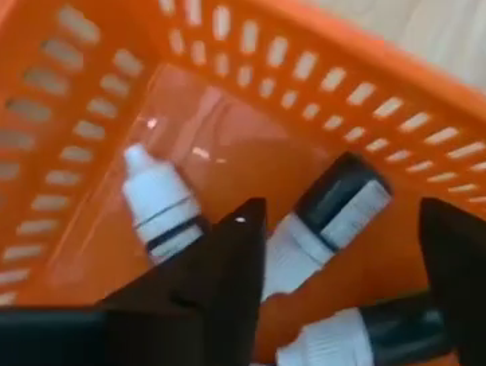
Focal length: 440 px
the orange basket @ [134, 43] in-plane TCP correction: 55 millimeters to the left, then 39 millimeters up
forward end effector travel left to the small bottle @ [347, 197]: 9 millimeters
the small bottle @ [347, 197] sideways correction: 2 millimeters to the right
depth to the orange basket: 116 millimeters
